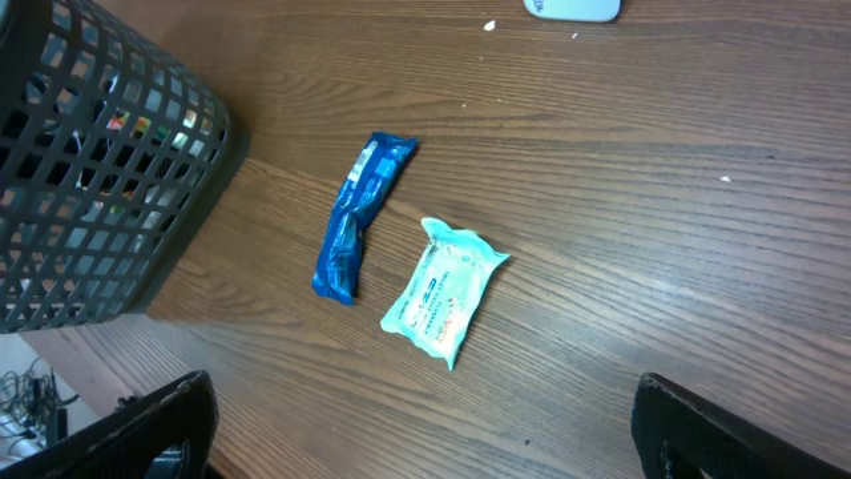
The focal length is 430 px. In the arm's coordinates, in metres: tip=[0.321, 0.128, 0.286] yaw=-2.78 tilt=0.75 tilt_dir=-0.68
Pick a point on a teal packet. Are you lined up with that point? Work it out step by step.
Teal packet: pixel (430, 314)
Where the gripper would land, going straight down: (574, 344)
Error right in the image ~ -0.122 m
Error up in the image ~ 0.024 m
Image right, in the arm's axes = (cos(yaw), sin(yaw)) = (cos(-2.78), sin(-2.78)) = (-0.935, -0.354)
Image up, in the arm's axes = (-sin(yaw), cos(yaw)) = (0.354, -0.935)
Move = error right * image right + error up * image up = -0.122 * (-0.935, -0.354) + 0.024 * (0.354, -0.935) = (0.123, 0.021) m
Goal = tip + move = (0.321, 0.128) + (0.123, 0.021) = (0.444, 0.149) m
Length of the move = sqrt(0.123**2 + 0.021**2) = 0.125 m
Lined up (within 0.02 m)? 0.125 >= 0.02, so no
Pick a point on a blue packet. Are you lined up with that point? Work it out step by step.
Blue packet: pixel (388, 151)
Where the gripper would land, going straight down: (574, 344)
Error right in the image ~ -0.170 m
Error up in the image ~ 0.192 m
Image right, in the arm's axes = (cos(yaw), sin(yaw)) = (cos(-2.78), sin(-2.78)) = (-0.935, -0.354)
Image up, in the arm's axes = (-sin(yaw), cos(yaw)) = (0.354, -0.935)
Move = error right * image right + error up * image up = -0.170 * (-0.935, -0.354) + 0.192 * (0.354, -0.935) = (0.227, -0.119) m
Goal = tip + move = (0.321, 0.128) + (0.227, -0.119) = (0.548, 0.009) m
Length of the move = sqrt(0.227**2 + (-0.119)**2) = 0.256 m
Lined up (within 0.02 m)? 0.256 >= 0.02, so no
